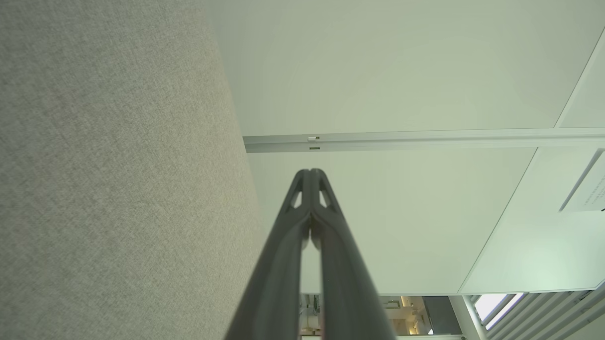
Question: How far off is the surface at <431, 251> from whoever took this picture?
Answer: 1092 mm

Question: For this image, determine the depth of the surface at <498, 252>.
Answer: 1053 mm

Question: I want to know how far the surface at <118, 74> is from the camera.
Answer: 166 mm

